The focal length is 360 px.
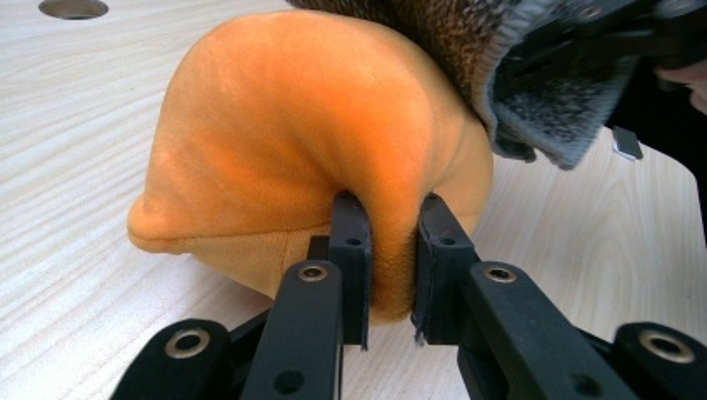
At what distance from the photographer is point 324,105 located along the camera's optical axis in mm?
82

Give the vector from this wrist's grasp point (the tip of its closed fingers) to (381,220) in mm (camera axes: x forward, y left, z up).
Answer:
(-28, 3, 3)

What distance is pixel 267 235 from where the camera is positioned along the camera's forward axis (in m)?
0.105

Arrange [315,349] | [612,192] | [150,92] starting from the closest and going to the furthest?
[315,349], [150,92], [612,192]

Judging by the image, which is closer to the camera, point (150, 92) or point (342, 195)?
point (342, 195)

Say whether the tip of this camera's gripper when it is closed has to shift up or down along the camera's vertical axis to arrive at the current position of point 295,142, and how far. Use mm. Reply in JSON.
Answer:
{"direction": "up", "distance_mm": 22}

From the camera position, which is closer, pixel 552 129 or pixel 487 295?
pixel 487 295

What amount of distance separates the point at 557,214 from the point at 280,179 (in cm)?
22.2

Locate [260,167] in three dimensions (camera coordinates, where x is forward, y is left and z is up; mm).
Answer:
(95, 24, 9)

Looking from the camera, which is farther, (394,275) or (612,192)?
(612,192)

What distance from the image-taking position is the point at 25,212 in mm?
170

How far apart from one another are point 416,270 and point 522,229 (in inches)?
6.73

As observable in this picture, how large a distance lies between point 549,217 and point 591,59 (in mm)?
149

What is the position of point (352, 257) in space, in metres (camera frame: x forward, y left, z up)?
(0.076, 0.000, -0.012)

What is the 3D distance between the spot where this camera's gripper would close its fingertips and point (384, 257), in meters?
0.027

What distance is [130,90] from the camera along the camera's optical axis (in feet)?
0.810

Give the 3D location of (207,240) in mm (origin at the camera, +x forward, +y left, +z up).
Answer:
(109, 44, -12)

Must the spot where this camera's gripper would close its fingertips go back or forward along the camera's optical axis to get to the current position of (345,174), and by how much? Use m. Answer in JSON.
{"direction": "back", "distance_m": 0.024}

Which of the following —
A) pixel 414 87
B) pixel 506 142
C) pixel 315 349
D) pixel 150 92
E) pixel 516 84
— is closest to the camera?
pixel 315 349

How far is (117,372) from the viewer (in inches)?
5.23

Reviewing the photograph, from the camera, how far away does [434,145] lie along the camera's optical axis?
85mm

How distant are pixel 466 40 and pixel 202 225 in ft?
0.314

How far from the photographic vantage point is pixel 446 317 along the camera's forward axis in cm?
7.9

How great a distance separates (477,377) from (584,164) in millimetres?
296

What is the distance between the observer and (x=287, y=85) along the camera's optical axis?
8.4 cm

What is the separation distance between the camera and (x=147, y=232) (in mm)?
106
